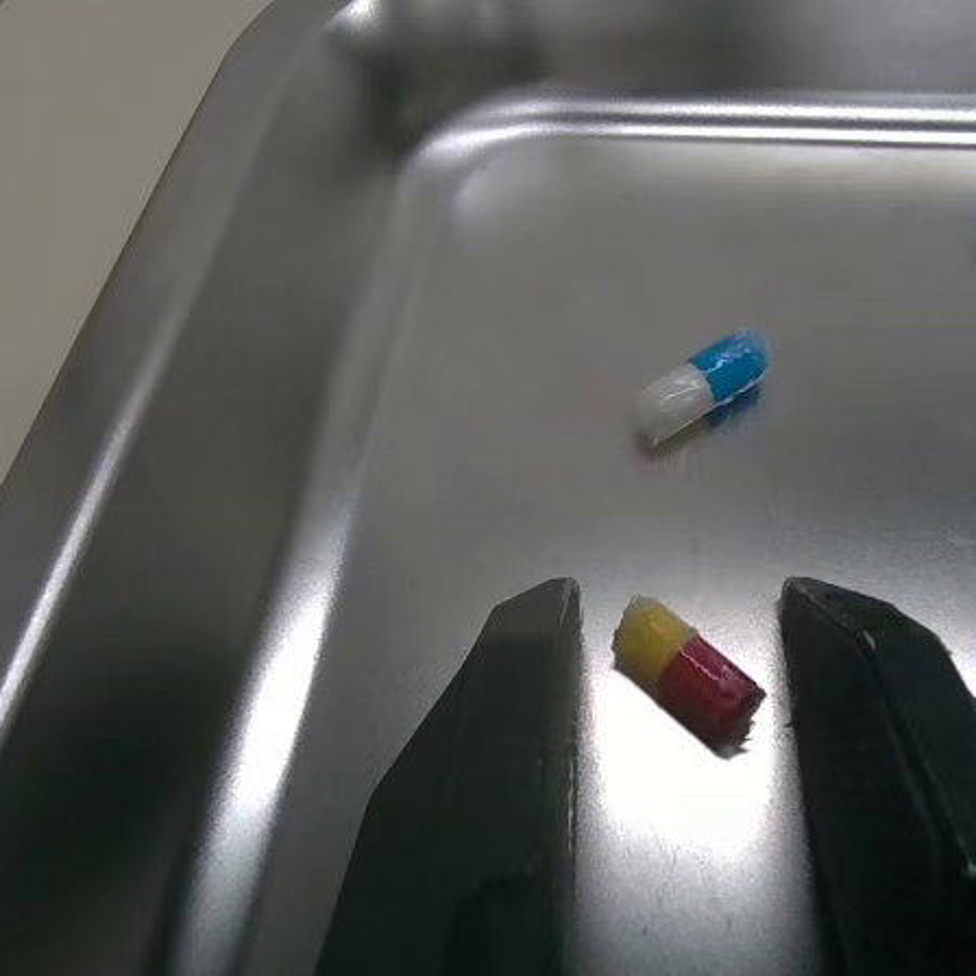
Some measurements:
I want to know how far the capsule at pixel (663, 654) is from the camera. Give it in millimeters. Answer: approximately 98 millimeters
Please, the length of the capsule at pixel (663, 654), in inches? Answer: approximately 0.8 inches
